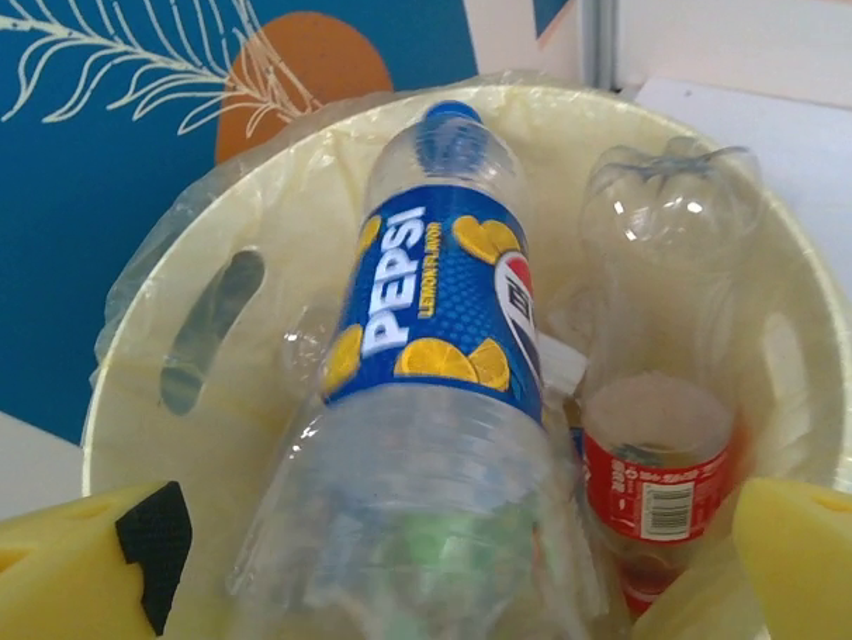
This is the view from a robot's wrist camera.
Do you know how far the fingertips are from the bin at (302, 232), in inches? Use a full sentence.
Measured at the fingertips, my distance to the bin at (302, 232) is 9.4 inches.
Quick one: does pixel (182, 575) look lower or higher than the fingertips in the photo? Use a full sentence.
In the photo, pixel (182, 575) appears lower than the fingertips.
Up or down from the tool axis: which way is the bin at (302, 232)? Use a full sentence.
In gripper coordinates, pointing straight at the bin at (302, 232) requires the gripper to move down.
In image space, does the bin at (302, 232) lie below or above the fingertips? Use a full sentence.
The bin at (302, 232) appears above the fingertips in the 2D image.
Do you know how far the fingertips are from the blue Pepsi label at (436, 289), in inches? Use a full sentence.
Measured at the fingertips, my distance to the blue Pepsi label at (436, 289) is 3.4 inches.
